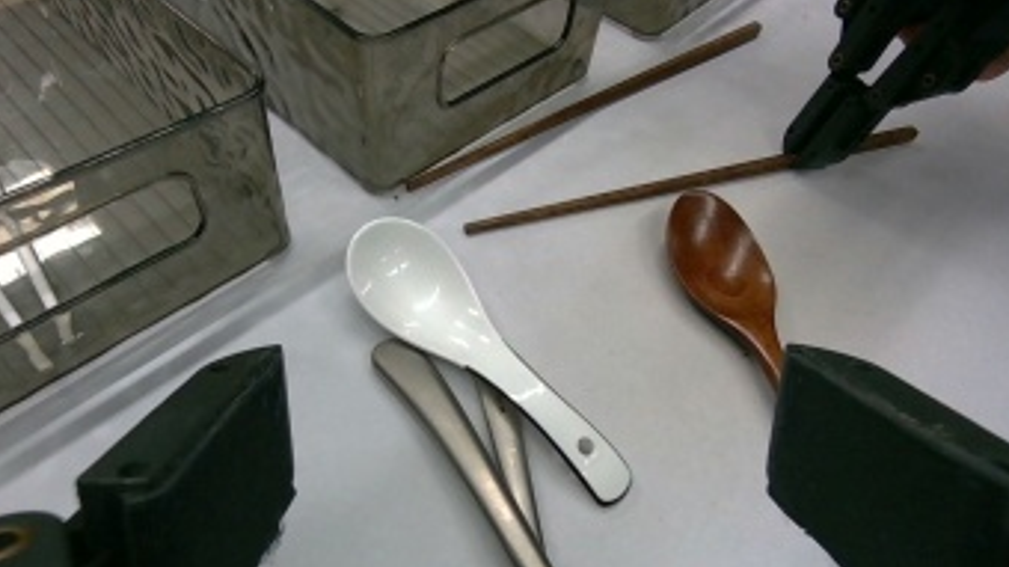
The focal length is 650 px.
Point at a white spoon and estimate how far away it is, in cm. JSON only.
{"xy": [408, 280], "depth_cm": 24.7}
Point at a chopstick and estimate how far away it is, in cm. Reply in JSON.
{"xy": [728, 43], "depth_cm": 37.8}
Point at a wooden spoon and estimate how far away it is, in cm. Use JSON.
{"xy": [719, 259], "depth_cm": 26.0}
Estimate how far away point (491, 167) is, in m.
0.304
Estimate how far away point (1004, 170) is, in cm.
33.7
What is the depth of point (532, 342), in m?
0.252
